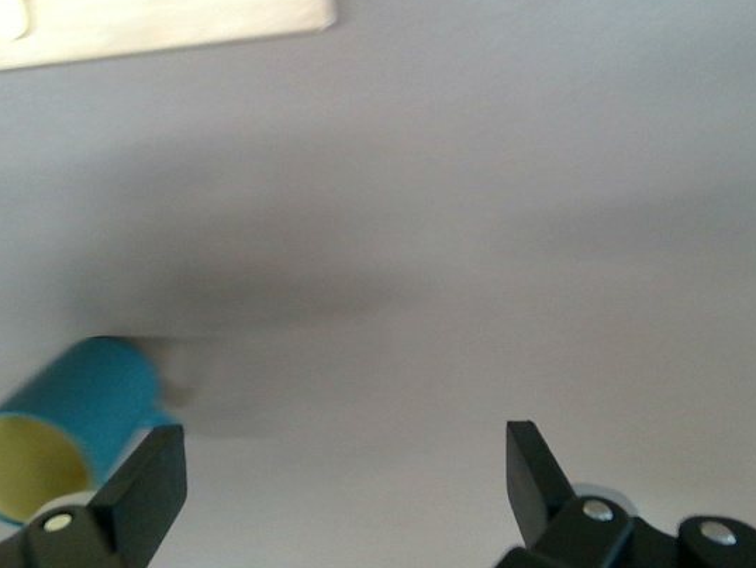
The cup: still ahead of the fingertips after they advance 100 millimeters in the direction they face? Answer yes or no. Yes
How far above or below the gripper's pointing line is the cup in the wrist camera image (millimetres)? 107 millimeters down
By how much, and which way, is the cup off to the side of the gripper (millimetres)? 196 millimeters left
